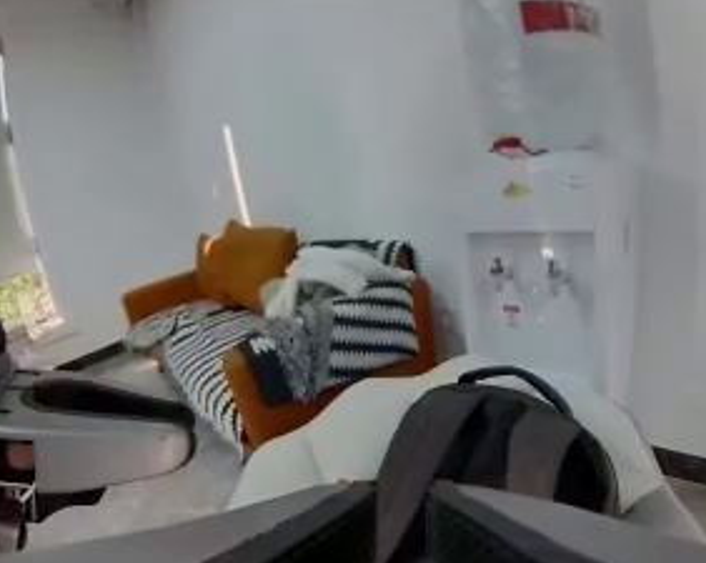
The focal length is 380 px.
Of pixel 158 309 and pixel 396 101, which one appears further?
pixel 158 309

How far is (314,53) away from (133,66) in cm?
208.4

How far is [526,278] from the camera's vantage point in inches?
23.84

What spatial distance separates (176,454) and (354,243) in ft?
3.82

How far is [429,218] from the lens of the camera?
3.606 ft

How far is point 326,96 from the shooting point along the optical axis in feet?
4.17

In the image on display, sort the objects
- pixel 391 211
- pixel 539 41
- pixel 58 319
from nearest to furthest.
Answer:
pixel 539 41
pixel 391 211
pixel 58 319

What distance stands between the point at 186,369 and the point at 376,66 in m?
1.16

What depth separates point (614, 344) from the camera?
1.771ft

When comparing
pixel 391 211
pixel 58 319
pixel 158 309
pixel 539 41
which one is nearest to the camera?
pixel 539 41

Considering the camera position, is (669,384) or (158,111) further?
(158,111)

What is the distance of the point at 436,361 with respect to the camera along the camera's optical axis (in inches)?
48.31

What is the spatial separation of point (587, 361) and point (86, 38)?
3.48 metres

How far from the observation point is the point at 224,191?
6.766 ft

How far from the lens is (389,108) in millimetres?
1092

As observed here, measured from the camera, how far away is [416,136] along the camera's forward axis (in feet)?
3.44

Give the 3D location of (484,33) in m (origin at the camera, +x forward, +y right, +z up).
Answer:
(0.560, 0.215, 0.432)

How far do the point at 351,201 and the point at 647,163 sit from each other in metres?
0.93

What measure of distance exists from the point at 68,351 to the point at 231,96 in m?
2.07

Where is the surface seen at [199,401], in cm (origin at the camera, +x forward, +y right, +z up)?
(110.2, -47.9, -36.4)

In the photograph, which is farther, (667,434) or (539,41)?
(667,434)

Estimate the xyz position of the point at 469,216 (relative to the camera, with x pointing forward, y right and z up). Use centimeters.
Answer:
(64.3, 20.5, 11.8)

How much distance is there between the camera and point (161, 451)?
161mm
